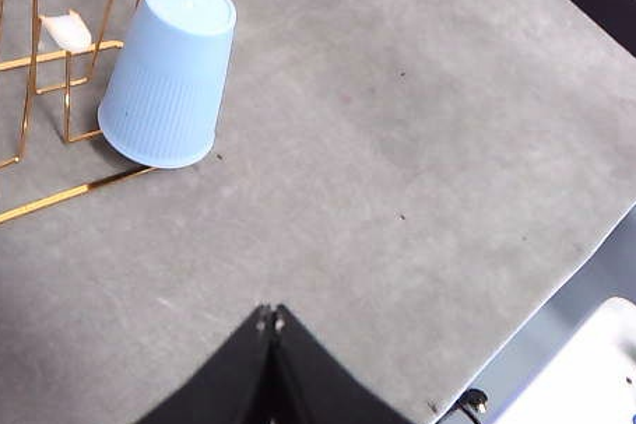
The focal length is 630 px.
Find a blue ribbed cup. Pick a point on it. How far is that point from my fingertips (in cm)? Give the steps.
Where the fingertips would meet: pixel (270, 326), depth ≈ 13.3 cm
Blue ribbed cup: pixel (158, 109), depth ≈ 41.2 cm
Ahead = object depth - fingertip depth = 41.2 - 13.3 = 27.9 cm
Right of the fingertips ≈ -7.3 cm
Down from the fingertips ≈ -8.4 cm
Distance = √(ahead² + right² + down²) = √(27.9² + (-7.3)² + (-8.4)²) = 30.0 cm
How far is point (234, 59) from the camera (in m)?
0.590
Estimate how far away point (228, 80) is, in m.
0.572
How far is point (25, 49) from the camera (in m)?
0.514
